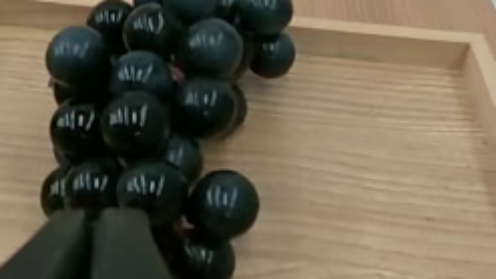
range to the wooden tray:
27.5 cm
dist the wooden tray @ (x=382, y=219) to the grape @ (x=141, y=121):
10.1 cm
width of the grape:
2.1 cm
